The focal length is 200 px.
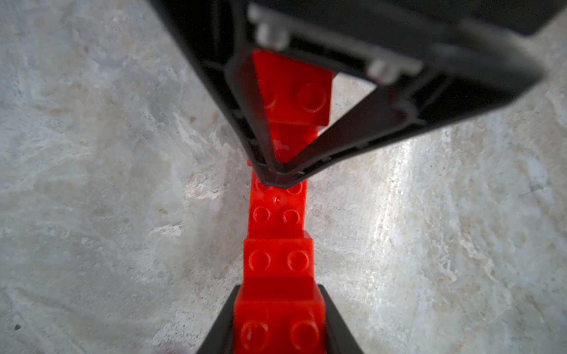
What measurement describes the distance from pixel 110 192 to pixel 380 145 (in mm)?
184

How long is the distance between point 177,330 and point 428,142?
0.231 metres

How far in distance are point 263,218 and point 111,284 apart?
142mm

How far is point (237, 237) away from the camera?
0.150m

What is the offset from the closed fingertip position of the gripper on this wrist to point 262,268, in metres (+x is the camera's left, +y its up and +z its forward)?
(0.007, 0.016, -0.012)

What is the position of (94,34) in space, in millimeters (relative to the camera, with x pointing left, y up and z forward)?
(139, 103, 149)

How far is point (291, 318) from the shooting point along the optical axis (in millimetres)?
67

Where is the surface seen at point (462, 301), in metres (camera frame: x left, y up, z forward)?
(-0.137, -0.085, 0.148)

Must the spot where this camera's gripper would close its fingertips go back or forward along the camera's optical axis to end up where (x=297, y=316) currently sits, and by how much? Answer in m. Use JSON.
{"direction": "back", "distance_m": 0.028}

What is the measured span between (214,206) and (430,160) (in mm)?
164

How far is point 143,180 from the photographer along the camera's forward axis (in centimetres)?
15.0

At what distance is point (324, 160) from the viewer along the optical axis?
74 mm

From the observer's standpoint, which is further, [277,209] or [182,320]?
[182,320]

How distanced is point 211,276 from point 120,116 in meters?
0.132

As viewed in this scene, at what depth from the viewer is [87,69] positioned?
0.149m

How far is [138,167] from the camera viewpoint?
15.0 cm

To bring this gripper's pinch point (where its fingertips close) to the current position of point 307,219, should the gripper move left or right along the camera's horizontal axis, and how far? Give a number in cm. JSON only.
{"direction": "right", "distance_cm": 2.1}

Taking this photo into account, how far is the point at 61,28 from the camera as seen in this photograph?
0.149 metres

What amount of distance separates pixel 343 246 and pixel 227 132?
11.8 centimetres

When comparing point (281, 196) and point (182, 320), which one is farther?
point (182, 320)

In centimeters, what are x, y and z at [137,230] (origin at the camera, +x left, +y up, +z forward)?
(10.8, -3.6, 15.1)

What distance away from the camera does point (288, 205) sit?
104 millimetres

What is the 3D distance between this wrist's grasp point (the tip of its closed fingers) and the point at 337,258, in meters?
0.069

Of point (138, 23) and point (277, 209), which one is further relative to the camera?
point (138, 23)

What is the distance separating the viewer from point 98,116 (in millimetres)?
150
